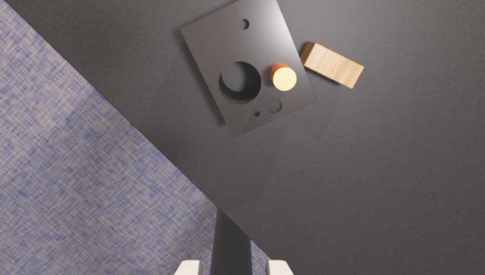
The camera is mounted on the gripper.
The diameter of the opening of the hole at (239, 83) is 4.4 cm.
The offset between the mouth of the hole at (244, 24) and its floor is 1.7 cm.
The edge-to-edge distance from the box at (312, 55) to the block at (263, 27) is 0.5 cm.
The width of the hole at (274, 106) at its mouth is 1.6 cm.
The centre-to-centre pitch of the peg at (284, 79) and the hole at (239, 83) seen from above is 4.2 cm.
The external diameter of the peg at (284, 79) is 2.1 cm.
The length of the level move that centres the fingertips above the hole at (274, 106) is 4.0 cm.
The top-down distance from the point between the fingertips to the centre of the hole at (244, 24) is 8.7 cm.
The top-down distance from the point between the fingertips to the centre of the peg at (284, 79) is 5.9 cm.
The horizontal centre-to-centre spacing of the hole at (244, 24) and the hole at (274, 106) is 8.8 cm.
